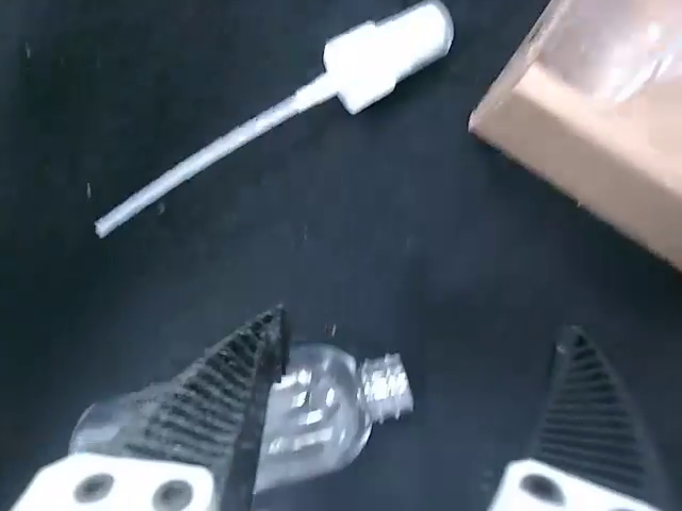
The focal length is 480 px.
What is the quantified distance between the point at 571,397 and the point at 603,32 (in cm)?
13.9

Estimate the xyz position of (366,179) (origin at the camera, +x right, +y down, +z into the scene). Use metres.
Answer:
(0.011, -0.026, 0.177)

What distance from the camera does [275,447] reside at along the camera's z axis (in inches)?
7.19

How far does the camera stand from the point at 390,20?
6.76 inches

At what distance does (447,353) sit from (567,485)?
109mm

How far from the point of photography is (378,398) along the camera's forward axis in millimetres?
181

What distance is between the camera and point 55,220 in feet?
0.59

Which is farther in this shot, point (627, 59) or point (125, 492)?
point (627, 59)

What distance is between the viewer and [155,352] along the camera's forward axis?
185mm

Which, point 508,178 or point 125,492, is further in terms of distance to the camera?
point 508,178

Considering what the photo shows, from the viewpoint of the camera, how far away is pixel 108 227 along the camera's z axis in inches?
7.13

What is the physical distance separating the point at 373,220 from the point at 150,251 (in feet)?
0.28

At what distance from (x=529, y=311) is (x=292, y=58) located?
126 millimetres

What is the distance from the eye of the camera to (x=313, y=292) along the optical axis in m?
0.18

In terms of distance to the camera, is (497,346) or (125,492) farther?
(497,346)

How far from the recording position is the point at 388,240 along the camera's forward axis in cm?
17.8

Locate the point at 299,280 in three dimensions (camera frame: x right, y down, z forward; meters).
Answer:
(-0.013, 0.011, 0.181)

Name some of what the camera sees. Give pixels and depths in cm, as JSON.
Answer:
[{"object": "uncapped bottle", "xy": [320, 405], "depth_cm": 18.1}, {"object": "cardboard box", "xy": [575, 137], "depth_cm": 13.0}]
